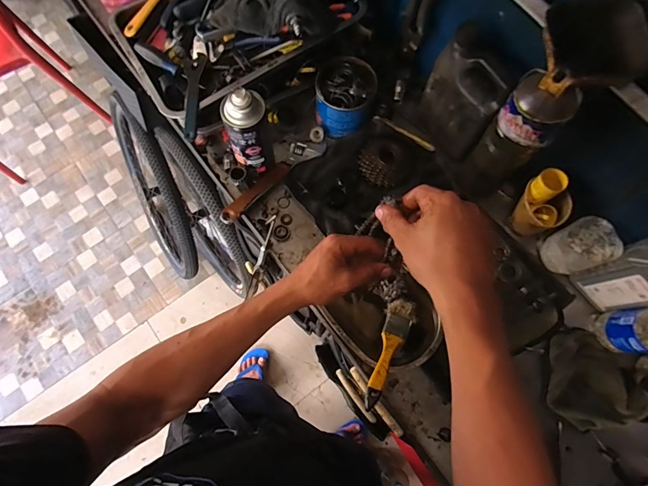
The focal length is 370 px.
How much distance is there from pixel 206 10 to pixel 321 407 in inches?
48.58

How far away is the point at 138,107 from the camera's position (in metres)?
0.93

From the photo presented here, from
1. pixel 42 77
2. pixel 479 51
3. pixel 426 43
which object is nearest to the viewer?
pixel 479 51

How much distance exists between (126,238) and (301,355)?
2.894ft

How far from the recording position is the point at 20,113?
170.9 centimetres

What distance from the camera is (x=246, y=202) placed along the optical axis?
24.40 inches

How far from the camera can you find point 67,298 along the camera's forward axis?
143.1 cm

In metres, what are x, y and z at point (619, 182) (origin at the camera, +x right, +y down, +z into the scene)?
(0.414, -0.083, 0.542)

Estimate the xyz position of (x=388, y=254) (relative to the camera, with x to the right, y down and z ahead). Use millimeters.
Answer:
(78, 15, 452)

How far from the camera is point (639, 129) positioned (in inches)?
19.79

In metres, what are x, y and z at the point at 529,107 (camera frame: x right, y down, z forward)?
(0.248, -0.163, 0.468)

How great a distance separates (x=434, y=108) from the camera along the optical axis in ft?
2.09

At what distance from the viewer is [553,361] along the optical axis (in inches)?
22.69

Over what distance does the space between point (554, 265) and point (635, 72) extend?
0.32 metres

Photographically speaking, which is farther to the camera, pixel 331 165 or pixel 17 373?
pixel 17 373

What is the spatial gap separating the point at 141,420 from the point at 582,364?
0.62 m

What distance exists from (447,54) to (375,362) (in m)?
0.47

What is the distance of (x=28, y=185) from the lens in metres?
1.59

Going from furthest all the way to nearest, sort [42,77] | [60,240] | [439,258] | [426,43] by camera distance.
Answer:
1. [42,77]
2. [60,240]
3. [426,43]
4. [439,258]

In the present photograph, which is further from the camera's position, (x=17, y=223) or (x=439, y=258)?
(x=17, y=223)

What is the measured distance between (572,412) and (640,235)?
270 millimetres

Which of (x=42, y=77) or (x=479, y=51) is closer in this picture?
(x=479, y=51)

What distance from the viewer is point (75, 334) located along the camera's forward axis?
138.7cm
